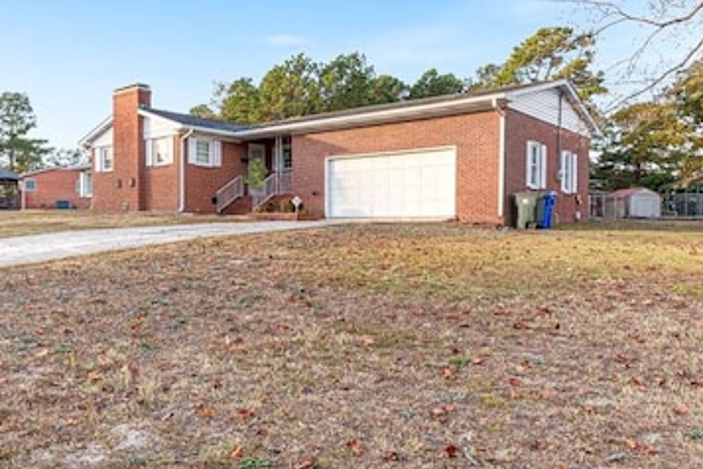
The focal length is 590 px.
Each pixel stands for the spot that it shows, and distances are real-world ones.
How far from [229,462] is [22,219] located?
730 inches

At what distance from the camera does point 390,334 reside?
5369mm

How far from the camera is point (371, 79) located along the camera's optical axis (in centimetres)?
4179

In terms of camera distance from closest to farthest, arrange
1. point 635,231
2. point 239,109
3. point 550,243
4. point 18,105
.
point 550,243, point 635,231, point 239,109, point 18,105

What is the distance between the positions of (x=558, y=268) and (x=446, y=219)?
9.37 metres

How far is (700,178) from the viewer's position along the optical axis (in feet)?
134

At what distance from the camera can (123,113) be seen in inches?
962

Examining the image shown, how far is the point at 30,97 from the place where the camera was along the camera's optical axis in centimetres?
6279

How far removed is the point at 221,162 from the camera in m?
23.9

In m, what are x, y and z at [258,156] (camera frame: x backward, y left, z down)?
(-24.92, 4.00, -3.26)

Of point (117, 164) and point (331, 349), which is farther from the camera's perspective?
point (117, 164)

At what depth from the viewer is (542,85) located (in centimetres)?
1963

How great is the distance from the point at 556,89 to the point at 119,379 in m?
19.9

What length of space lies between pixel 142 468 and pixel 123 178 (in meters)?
23.8

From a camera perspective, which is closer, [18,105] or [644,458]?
[644,458]

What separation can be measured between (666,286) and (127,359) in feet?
22.0

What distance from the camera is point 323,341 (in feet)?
16.5

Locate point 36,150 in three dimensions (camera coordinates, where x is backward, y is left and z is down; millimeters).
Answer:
(-63659, 35898, -9574)

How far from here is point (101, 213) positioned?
74.2 ft

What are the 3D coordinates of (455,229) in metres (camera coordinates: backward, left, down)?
(-15.62, -2.55, -0.09)

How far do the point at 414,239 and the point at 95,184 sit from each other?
740 inches

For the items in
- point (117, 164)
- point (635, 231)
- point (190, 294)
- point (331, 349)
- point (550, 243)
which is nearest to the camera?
point (331, 349)

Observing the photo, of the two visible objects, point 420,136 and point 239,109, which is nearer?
point 420,136
